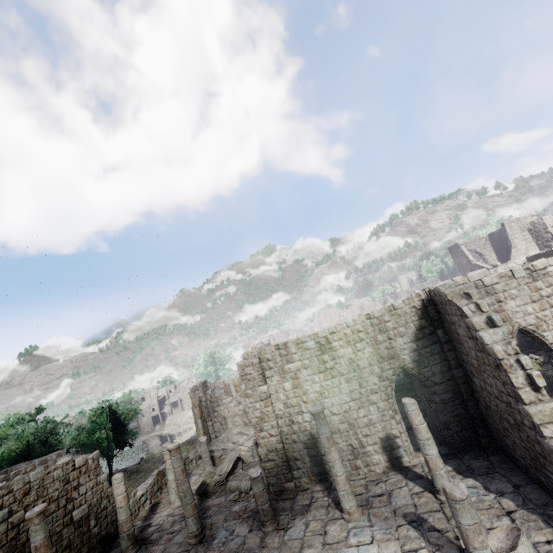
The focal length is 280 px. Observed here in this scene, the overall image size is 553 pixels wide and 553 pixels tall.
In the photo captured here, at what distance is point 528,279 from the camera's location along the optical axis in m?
12.3

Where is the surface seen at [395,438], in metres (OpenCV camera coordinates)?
(5.53, 7.54, 12.87)

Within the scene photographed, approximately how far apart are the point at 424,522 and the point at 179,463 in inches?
386

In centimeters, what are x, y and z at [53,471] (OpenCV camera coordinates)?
(-1061, 925, 1313)

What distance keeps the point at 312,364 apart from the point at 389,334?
13.5 feet

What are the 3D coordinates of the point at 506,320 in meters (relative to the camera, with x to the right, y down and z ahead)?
(10.23, 1.94, 12.28)

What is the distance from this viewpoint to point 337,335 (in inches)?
560

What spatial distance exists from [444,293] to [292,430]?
32.2 ft

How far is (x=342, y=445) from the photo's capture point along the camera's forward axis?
13.4m

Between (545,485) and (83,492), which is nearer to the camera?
(545,485)

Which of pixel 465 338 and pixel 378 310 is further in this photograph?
pixel 378 310

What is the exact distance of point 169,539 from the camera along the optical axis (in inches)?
503

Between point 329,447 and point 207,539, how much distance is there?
685 centimetres

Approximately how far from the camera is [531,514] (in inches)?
316

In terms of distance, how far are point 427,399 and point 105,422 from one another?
109 ft

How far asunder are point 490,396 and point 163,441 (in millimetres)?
69800

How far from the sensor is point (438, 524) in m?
8.76

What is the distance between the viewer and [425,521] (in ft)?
29.6

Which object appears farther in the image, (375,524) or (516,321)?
(516,321)

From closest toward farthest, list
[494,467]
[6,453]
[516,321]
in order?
[494,467] → [516,321] → [6,453]

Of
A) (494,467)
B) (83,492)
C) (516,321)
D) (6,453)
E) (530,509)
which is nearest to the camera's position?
(530,509)

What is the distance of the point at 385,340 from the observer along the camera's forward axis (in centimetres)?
1355

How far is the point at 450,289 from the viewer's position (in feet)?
34.1
